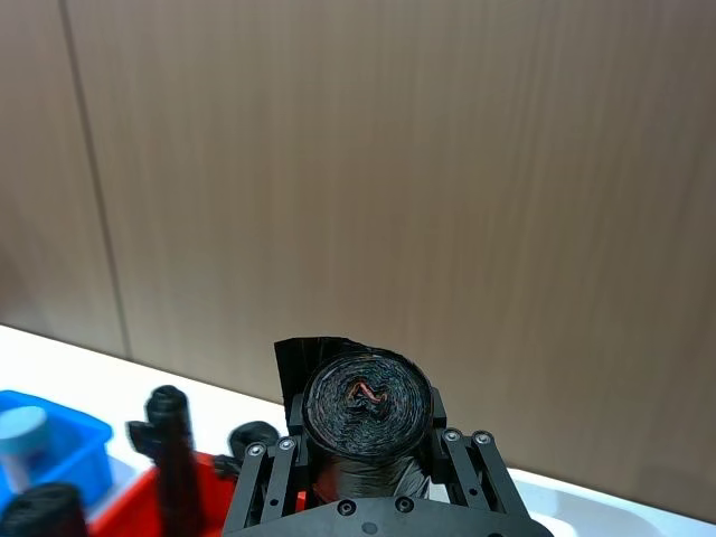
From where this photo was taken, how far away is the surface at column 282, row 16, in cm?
44.2 cm
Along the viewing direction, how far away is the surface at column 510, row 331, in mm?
468 mm
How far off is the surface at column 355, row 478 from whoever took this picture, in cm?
12.3 cm
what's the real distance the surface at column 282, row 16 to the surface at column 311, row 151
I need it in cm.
13.6 cm
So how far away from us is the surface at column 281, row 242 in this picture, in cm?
53.0 cm
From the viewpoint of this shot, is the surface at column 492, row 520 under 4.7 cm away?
no
